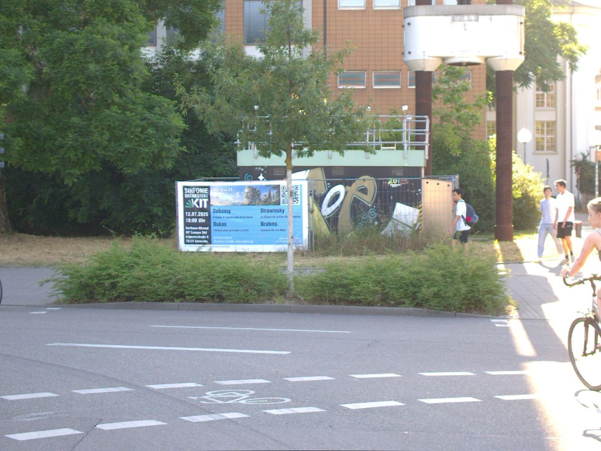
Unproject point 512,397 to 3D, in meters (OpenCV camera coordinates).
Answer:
(1.88, 1.52, 11.44)

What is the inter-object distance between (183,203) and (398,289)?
19470 mm

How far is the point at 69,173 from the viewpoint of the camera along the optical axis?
4111cm

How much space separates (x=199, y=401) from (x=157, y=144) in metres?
23.6

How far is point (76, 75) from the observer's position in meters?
33.3

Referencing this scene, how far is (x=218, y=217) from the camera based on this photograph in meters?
32.2

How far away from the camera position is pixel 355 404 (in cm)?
1090

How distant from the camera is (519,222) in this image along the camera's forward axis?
3835cm

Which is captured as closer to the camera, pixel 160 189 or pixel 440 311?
pixel 440 311

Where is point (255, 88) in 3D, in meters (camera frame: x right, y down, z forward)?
(-0.74, -2.26, 21.28)

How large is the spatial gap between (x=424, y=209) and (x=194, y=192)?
19.0 feet

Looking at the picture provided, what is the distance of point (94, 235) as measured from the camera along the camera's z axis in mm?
42605

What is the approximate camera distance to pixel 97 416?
10195 mm

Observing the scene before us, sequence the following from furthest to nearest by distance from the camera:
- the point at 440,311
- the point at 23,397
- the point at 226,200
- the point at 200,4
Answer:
the point at 200,4, the point at 226,200, the point at 440,311, the point at 23,397

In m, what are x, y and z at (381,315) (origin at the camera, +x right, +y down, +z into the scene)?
(1.32, 1.45, 20.91)

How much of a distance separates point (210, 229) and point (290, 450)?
2369 cm

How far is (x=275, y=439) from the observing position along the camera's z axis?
920cm

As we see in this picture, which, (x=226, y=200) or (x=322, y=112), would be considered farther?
(x=226, y=200)

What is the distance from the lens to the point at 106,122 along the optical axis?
33.9 metres

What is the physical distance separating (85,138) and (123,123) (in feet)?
3.66

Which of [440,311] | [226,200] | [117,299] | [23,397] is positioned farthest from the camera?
[226,200]

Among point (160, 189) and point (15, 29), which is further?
point (160, 189)

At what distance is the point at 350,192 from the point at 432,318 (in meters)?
12.4
